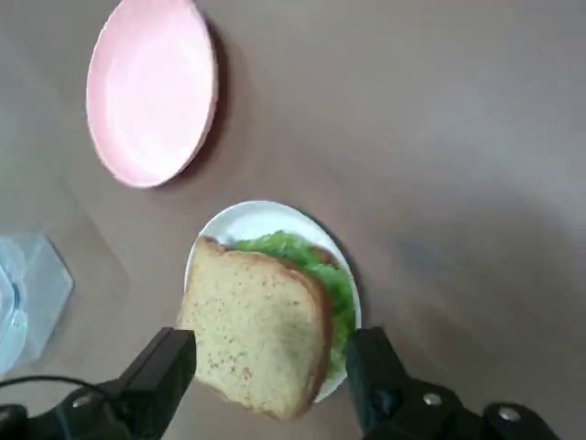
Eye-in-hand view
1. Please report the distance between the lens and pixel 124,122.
about 16.2 inches
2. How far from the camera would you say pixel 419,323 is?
about 10.4 inches
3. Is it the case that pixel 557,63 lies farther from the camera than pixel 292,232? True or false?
false
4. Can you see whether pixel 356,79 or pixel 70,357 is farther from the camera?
pixel 70,357
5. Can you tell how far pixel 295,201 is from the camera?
about 12.3 inches
